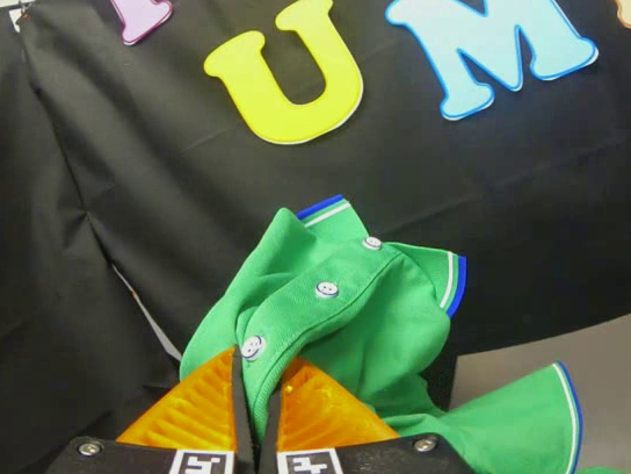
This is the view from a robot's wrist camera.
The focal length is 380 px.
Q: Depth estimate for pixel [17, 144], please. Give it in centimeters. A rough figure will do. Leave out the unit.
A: 73
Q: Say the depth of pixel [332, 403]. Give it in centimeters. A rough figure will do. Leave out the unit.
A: 11
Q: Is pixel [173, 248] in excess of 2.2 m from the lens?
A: Nope
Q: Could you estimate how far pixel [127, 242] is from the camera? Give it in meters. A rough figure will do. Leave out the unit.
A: 0.87
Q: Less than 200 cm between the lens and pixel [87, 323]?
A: Yep
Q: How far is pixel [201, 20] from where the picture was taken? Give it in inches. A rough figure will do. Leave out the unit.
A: 28
